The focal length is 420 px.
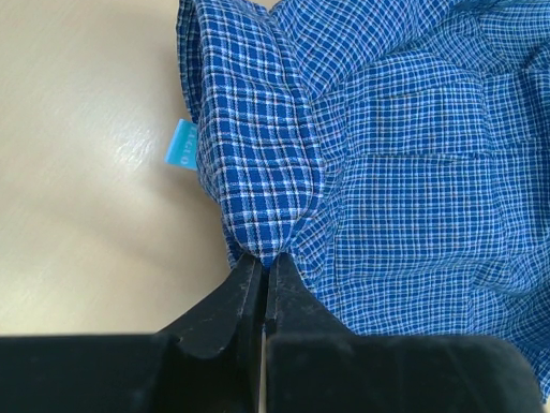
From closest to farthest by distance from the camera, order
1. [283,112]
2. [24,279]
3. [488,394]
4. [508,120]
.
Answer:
1. [488,394]
2. [283,112]
3. [24,279]
4. [508,120]

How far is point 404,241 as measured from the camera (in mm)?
284

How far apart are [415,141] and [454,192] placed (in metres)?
0.05

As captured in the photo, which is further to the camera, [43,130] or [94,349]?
[43,130]

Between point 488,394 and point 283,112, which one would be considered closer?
point 488,394

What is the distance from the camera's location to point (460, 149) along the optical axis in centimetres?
29.3

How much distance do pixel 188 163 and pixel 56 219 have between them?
85mm

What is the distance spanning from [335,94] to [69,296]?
0.21 m

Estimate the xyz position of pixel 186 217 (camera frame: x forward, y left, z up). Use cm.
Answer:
(27.5, 5.8, -0.7)

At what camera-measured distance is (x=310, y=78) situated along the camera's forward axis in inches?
10.03

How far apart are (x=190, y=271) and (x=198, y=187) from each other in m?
0.06

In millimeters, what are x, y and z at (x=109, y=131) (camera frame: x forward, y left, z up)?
(261, 102, 46)

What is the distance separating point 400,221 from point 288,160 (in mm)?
133

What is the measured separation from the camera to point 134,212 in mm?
265

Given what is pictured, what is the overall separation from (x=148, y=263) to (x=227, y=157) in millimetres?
131

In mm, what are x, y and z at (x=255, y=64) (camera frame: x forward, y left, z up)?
(200, 9, 67)

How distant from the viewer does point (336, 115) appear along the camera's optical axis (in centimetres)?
27.1

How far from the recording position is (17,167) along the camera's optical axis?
245 mm

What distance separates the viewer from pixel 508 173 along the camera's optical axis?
0.31 metres

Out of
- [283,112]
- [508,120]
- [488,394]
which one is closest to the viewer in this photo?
[488,394]

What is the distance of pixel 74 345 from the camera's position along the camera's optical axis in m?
0.03

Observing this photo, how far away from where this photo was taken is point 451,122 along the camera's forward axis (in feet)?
0.96

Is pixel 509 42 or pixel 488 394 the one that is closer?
pixel 488 394
